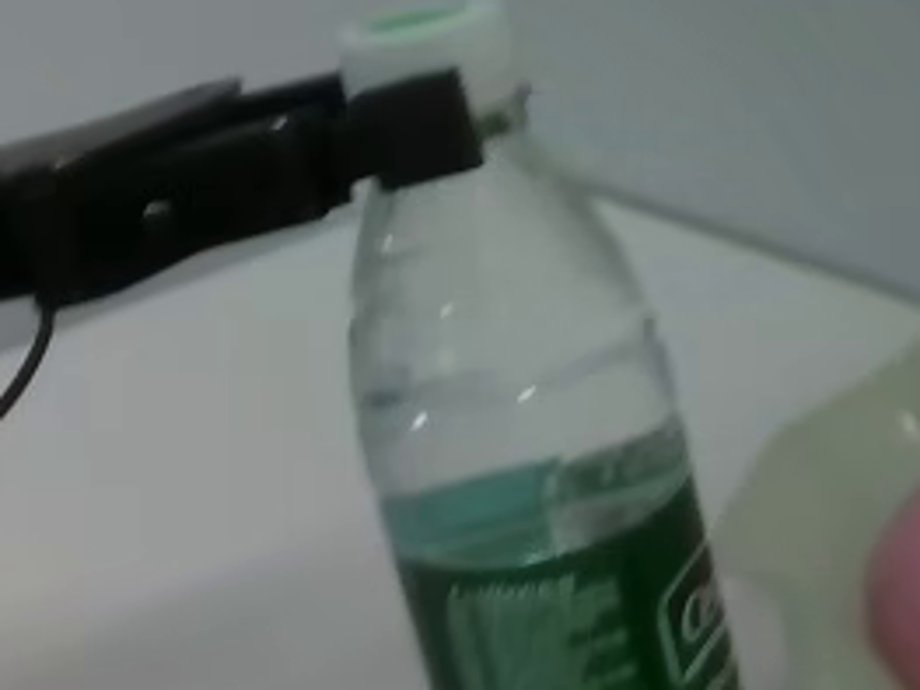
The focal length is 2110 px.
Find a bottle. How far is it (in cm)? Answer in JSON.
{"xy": [512, 373], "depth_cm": 38.2}
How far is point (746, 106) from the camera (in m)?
0.776
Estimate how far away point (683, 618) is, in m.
0.396
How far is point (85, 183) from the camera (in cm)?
37.9
